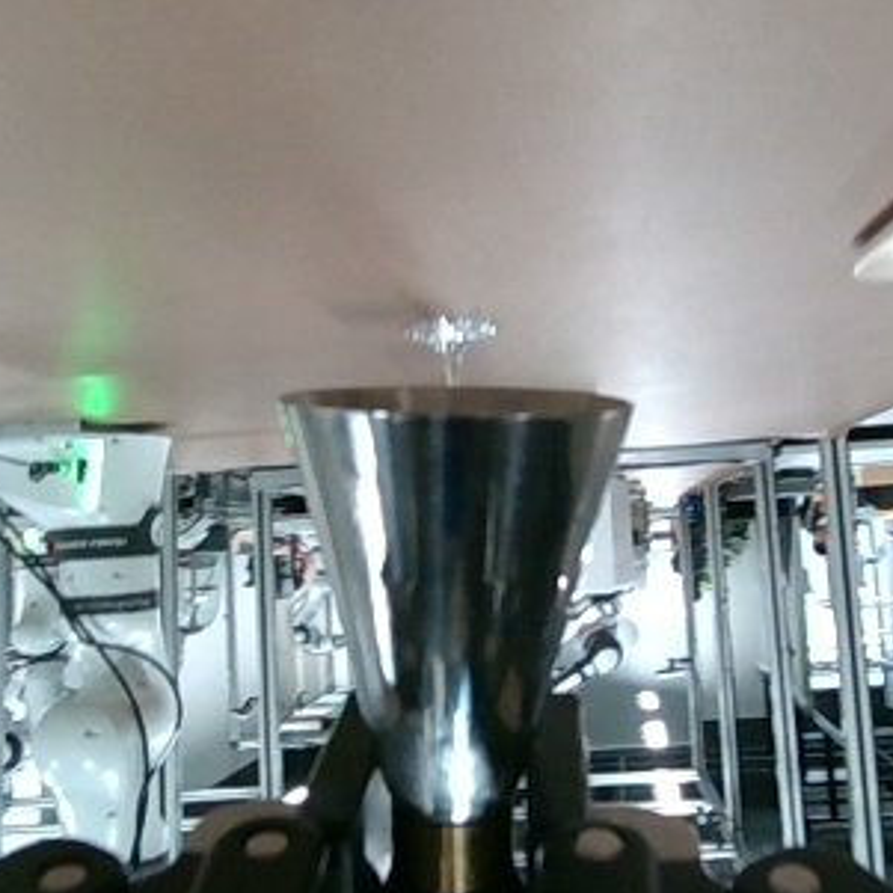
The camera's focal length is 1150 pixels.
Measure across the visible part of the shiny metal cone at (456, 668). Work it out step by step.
Real size ≈ 4.9 cm
Opposite edges: (456, 390), (456, 823)
Size in pixels = 823 − 390 = 433 px
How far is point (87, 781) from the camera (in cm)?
121.6
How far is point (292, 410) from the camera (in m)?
0.127
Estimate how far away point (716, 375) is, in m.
1.159
